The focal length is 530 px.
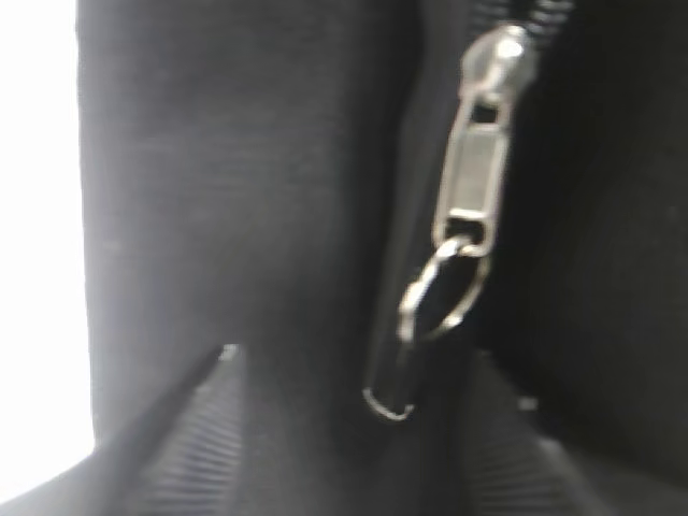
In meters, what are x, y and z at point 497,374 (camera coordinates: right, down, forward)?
(0.029, 0.025, 0.102)

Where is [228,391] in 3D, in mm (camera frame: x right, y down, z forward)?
(-21, 26, 94)

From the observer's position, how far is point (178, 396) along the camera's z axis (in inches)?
3.64

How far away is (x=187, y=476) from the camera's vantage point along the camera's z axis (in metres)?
0.072

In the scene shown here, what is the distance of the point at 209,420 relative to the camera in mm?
88

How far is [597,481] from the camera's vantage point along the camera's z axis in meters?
0.069

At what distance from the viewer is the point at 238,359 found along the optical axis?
0.108 meters

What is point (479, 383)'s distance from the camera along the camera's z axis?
0.100 meters

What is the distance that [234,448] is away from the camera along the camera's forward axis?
100 millimetres

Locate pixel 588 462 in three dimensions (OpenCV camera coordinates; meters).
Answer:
(0.034, 0.031, 0.074)

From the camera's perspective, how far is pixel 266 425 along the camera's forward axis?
12.6 cm

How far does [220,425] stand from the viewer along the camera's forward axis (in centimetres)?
9.2
